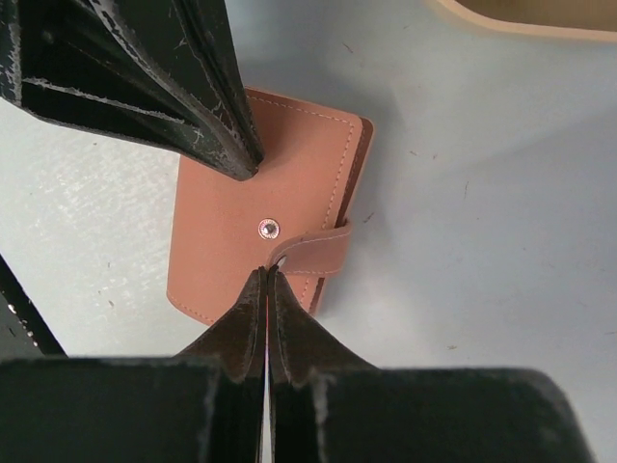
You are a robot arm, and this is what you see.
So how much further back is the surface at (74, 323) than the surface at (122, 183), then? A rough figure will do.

4 centimetres.

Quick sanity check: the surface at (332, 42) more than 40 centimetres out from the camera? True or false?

False.

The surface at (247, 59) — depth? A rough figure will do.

17 centimetres.

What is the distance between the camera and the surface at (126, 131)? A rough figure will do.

14 centimetres.

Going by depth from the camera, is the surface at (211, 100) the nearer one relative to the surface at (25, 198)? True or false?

True.

